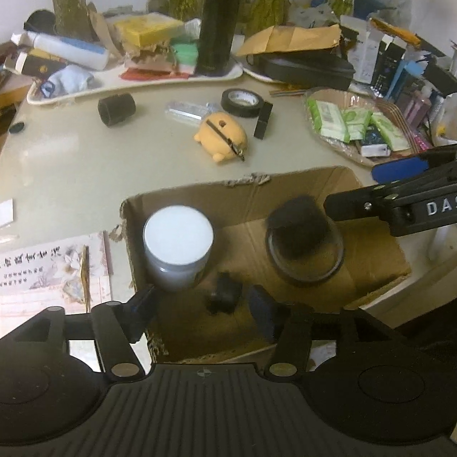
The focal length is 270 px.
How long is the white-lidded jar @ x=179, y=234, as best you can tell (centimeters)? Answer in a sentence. A ruler laid along the white-lidded jar @ x=179, y=234 would read about 7.0 centimeters.
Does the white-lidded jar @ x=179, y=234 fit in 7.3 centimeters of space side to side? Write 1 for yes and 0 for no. 1
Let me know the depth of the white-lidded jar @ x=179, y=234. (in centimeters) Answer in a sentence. The camera sees the white-lidded jar @ x=179, y=234 at a depth of 19.7 centimeters.
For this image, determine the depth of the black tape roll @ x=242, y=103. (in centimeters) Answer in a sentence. The black tape roll @ x=242, y=103 lies at roughly 41.7 centimeters from the camera.
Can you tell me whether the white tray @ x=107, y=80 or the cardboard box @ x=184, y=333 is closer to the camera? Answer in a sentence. Comparing how far the white tray @ x=107, y=80 and the cardboard box @ x=184, y=333 are from the camera, the nearer is the cardboard box.
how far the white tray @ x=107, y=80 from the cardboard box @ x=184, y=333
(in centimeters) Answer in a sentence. The distance separating the white tray @ x=107, y=80 and the cardboard box @ x=184, y=333 is roughly 45.7 centimeters.
